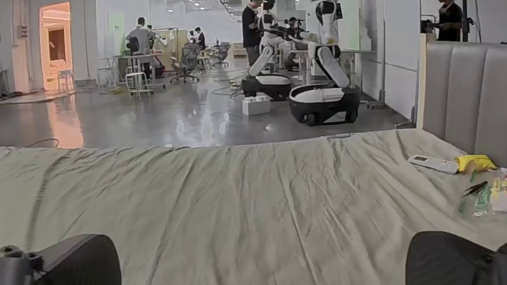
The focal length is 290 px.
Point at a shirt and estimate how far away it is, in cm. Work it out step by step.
Position in the image: (251, 39)
Endpoints: (249, 7), (252, 46)
Span in pixels = √((252 - 249)² + (46 - 7)²) = 39 px
Real span ≈ 64.7 cm
Distance = focal length · real span / span in pixels = 290 · 64.7 / 39 = 481.1 cm
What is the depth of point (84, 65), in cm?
610.9
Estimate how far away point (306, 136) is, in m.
2.579
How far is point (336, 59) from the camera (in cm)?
290.8
